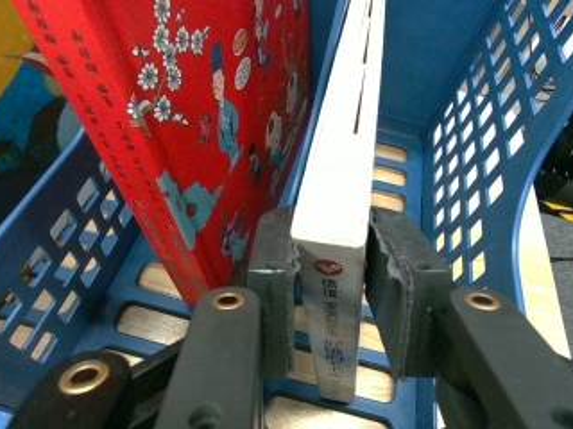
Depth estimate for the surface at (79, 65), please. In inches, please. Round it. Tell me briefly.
The z-distance from the camera to the surface at (79, 65) is 3 inches.
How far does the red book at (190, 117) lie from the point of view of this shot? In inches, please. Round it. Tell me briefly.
The red book at (190, 117) has a depth from the camera of 5 inches.
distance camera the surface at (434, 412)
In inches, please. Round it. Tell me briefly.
From where the picture was taken, the surface at (434, 412) is about 7 inches away.
